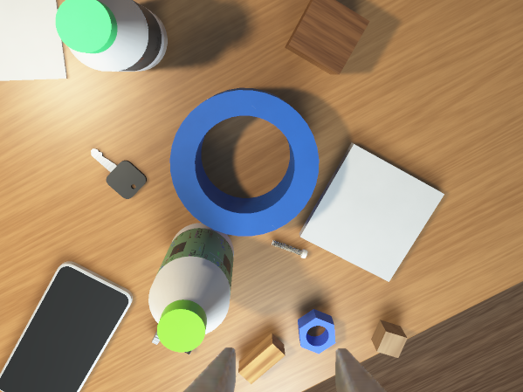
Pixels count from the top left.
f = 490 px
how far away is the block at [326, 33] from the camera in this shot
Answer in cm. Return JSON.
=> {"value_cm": 35.3}
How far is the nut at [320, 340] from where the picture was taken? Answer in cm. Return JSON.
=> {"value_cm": 45.5}
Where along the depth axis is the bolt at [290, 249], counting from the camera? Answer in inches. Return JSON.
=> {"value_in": 17.1}
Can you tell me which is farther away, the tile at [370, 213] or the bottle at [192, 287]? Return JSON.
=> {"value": "tile"}
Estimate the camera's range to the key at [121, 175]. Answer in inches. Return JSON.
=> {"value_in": 16.4}
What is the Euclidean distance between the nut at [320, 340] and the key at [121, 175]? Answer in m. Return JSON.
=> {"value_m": 0.233}
